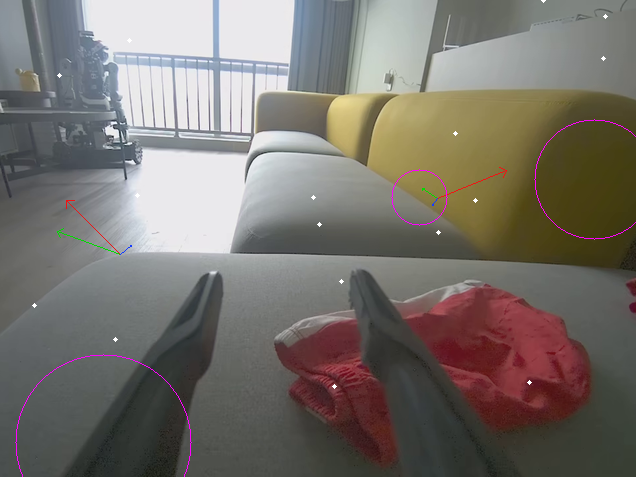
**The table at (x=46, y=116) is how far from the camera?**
1.6 metres

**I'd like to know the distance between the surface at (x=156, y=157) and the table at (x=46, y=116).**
1.0 metres

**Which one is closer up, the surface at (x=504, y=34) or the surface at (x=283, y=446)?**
the surface at (x=283, y=446)

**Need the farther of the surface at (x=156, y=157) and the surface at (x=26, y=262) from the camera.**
the surface at (x=156, y=157)

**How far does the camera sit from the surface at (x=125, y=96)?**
3.0 metres

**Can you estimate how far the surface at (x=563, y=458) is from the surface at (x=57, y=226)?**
1.7 metres

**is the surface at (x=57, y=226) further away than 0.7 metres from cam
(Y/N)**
Y

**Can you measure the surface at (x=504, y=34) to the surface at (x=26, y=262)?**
2.2 metres

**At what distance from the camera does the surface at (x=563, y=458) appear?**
0.3 metres

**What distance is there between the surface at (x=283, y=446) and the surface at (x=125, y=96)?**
3.7 metres

